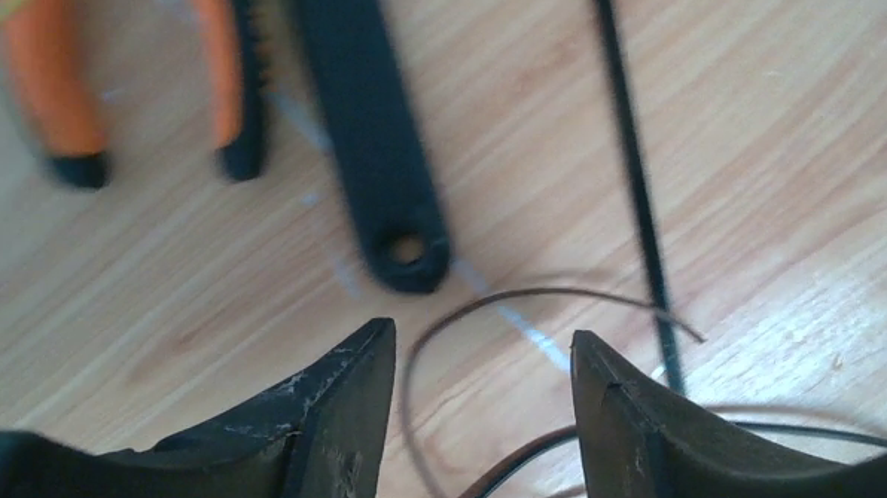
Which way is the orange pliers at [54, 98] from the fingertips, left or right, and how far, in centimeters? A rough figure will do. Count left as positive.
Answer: 10
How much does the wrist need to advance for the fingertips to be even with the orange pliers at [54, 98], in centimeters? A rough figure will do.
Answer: 3
